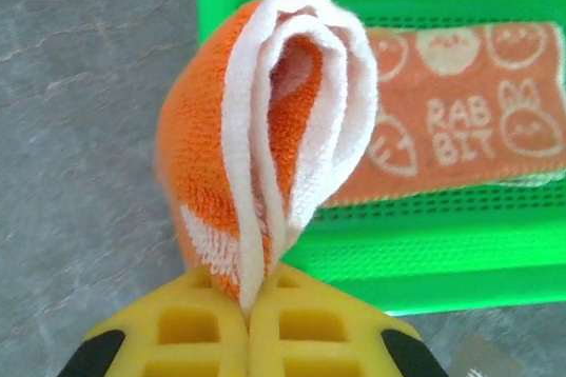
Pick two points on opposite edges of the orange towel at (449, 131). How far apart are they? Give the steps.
Real size ≈ 12.0 cm
Opposite edges: (440, 29), (455, 187)
Apparent size = √((455 - 440)² + (187 - 29)²) = 159 px
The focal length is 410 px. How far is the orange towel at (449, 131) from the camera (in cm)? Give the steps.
Distance from the camera = focal length × real size / apparent size = 410 × 12.0 / 159 = 30.9 cm
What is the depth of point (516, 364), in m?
0.32
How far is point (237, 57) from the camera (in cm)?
7.1
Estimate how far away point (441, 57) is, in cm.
31.2
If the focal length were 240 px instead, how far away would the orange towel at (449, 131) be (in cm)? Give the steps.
Distance from the camera = focal length × real size / apparent size = 240 × 12.0 / 159 = 18.1 cm
